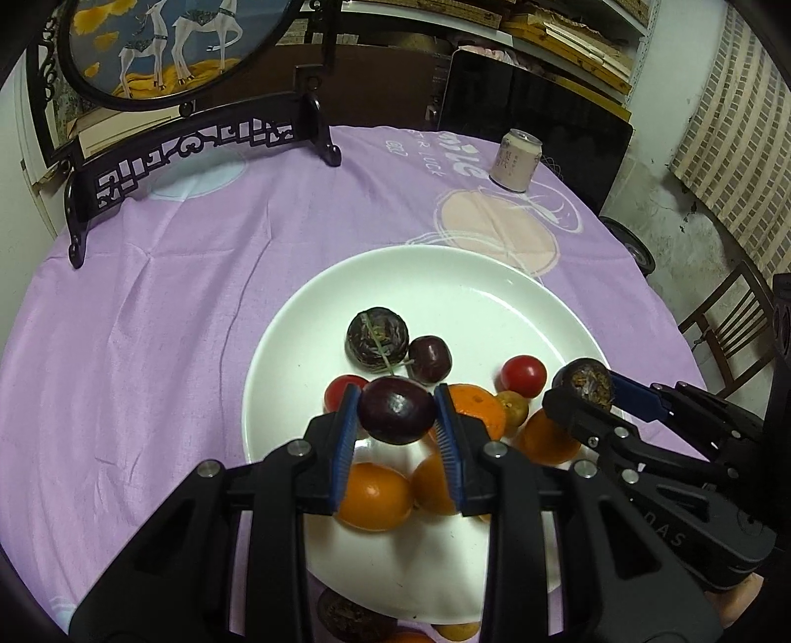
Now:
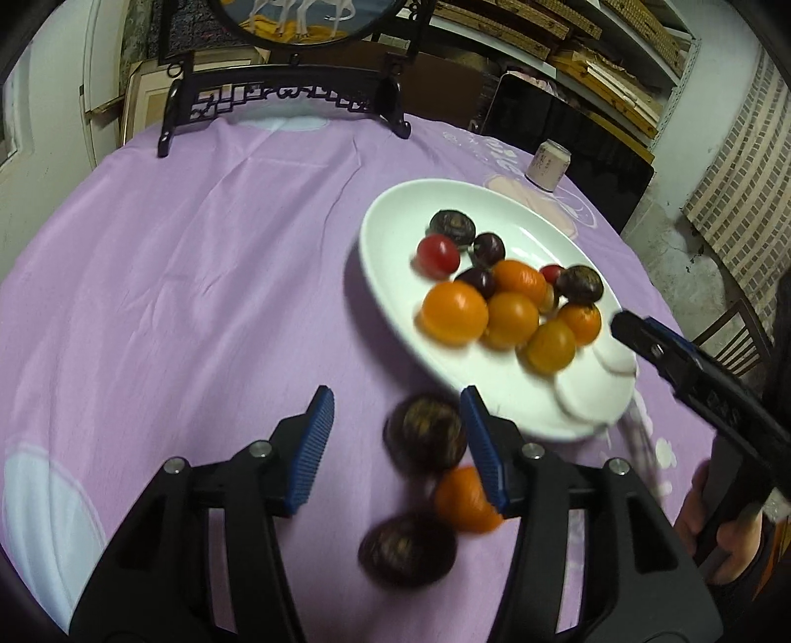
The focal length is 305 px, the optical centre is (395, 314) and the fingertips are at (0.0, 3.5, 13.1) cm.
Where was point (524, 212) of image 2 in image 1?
[484, 264]
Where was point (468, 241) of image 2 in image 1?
[398, 355]
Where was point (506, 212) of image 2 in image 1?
[460, 271]
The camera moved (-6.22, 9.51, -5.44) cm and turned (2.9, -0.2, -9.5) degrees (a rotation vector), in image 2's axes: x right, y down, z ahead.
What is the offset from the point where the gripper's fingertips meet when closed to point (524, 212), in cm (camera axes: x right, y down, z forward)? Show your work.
Same point in image 1: (484, 264)
Lens distortion: too large to triangulate
Estimated depth: about 29.9 cm
Right of the camera: about 14.1 cm
Down from the camera: about -11.2 cm
Offset = (right, down, depth) - fingertips = (14.1, -11.2, 29.9) - (0.0, 3.5, 13.1) = (14.1, -14.7, 16.8) cm
Would closing now pinch that exact spot? no
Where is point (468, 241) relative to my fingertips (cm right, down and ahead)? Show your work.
Same point in image 1: (398, 355)
Lens distortion: small
Corrected for the turn = (398, 355) rotated by (-2.9, 0.2, 9.5) degrees = (391, 371)
Shift in y = 371 - 241 = 130 px
Pixels from centre = 371 - 314 = 57 px
Depth = (focal length * move down - pixels from centre * move ahead) / shift = (305 * 9.51 - 57 * (-5.44)) / 130 = (2900.55 - (-310.08)) / 130 = 3210.63 / 130 = 24.7 cm
Right of the camera: about 6.2 cm
Down from the camera: about -6.2 cm
Offset = (right, down, depth) - fingertips = (6.2, -6.2, 24.7) - (0.0, 3.5, 13.1) = (6.2, -9.7, 11.6) cm
Would closing now pinch that exact spot? no
